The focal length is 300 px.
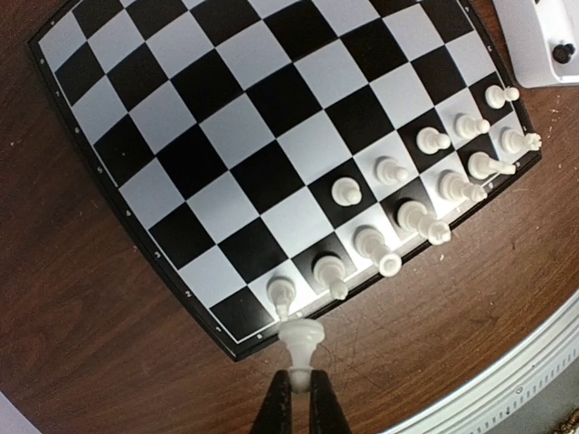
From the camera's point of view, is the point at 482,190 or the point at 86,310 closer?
the point at 482,190

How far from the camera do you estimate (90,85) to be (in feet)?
0.476

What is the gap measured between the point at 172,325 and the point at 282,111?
167 millimetres

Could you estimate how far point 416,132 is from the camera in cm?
16.9

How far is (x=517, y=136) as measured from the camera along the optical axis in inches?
6.50

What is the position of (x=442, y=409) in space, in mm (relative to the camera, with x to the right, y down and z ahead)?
(152, 192, 254)

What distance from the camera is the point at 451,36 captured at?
0.509 ft

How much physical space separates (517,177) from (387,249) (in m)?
0.127

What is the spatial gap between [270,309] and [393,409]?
17.4cm

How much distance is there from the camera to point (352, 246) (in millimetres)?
183

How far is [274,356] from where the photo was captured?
0.219 meters

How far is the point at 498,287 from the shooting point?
8.77 inches

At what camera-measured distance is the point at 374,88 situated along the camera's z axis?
16.1 cm

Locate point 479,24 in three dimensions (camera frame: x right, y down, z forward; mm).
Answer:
(125, -139, 153)

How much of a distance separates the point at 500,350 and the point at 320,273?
0.225 metres

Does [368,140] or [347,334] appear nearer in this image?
[368,140]

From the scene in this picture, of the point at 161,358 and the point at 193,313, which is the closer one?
the point at 193,313
